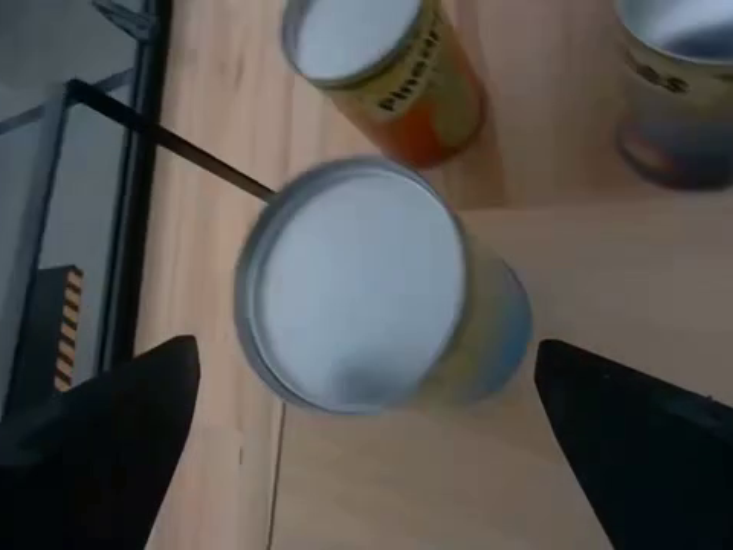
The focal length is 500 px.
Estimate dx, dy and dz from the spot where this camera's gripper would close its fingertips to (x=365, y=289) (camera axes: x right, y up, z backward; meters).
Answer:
(-0.003, 0.017, -0.002)

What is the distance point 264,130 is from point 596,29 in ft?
0.635

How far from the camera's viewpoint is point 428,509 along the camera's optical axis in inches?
7.09

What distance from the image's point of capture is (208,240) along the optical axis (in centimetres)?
32.2

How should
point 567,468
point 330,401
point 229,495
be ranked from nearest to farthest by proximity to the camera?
point 330,401 < point 567,468 < point 229,495

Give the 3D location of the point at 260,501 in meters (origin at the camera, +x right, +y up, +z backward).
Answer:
(-0.057, -0.122, -0.260)

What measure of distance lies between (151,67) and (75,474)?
39.3 centimetres

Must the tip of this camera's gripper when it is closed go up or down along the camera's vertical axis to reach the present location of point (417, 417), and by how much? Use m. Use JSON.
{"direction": "down", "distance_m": 0.035}

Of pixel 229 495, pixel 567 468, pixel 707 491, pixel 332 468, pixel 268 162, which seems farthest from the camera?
pixel 268 162

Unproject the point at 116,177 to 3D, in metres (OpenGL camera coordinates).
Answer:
(-0.189, 0.073, -0.362)

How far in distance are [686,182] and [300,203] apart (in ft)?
0.489

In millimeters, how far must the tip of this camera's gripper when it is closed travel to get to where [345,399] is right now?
11

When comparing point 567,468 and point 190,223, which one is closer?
point 567,468

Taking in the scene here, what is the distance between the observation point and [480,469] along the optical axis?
0.584 ft

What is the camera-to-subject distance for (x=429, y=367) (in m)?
0.105

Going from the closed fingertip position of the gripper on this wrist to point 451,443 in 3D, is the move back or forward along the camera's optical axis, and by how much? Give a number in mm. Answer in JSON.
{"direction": "forward", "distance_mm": 74}

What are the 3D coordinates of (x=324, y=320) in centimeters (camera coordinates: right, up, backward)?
(-1.0, -1.1, -11.6)

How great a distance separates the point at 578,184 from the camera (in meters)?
0.229

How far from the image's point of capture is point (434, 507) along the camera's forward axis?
7.06 inches

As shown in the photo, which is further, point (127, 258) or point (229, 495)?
point (127, 258)

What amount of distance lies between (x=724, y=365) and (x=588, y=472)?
96mm

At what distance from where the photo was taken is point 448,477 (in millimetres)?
181

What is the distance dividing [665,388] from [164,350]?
89mm

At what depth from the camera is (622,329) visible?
170mm

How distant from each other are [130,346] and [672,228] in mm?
314

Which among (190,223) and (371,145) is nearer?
(371,145)

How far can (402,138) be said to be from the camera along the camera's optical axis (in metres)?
0.223
